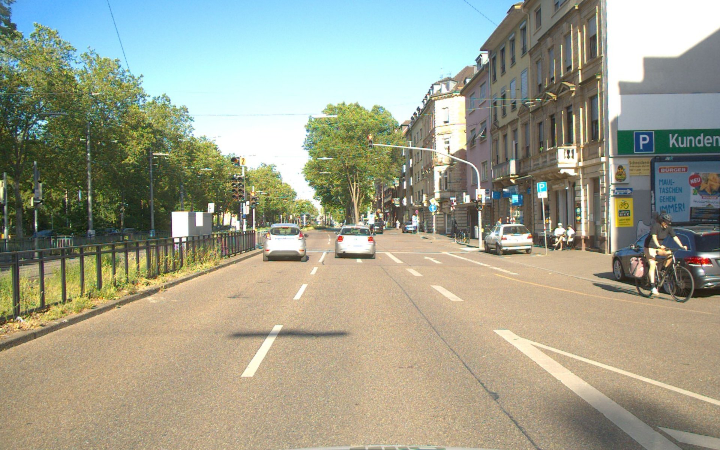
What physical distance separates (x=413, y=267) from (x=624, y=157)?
12.1 m

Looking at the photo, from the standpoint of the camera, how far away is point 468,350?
24.6 feet

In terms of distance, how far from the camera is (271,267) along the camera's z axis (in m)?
20.4

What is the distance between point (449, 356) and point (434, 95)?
66.9m

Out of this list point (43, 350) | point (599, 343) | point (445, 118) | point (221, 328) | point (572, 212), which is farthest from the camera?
point (445, 118)

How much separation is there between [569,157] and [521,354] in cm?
2493

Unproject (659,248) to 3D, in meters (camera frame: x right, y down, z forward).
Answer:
(6.48, 0.57, 13.35)

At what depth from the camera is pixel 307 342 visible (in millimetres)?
7958

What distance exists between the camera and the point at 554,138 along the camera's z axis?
33773 millimetres

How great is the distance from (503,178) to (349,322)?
1328 inches

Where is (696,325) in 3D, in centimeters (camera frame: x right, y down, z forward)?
(516, 155, 945)

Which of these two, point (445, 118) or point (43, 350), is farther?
point (445, 118)

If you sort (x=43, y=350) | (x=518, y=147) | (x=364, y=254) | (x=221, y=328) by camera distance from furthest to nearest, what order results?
(x=518, y=147) > (x=364, y=254) > (x=221, y=328) > (x=43, y=350)

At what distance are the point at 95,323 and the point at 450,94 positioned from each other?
212 feet

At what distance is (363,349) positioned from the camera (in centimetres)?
739

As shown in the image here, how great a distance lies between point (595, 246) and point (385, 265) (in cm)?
1226

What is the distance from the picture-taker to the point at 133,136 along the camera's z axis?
220 ft

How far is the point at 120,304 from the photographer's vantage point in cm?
1070

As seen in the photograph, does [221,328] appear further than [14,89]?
No

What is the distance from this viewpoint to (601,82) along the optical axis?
90.2 ft

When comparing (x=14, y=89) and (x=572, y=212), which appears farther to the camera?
(x=14, y=89)

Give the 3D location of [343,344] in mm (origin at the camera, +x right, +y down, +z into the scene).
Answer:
(-285, 1494, 7737)

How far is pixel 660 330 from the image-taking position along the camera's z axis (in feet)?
29.6
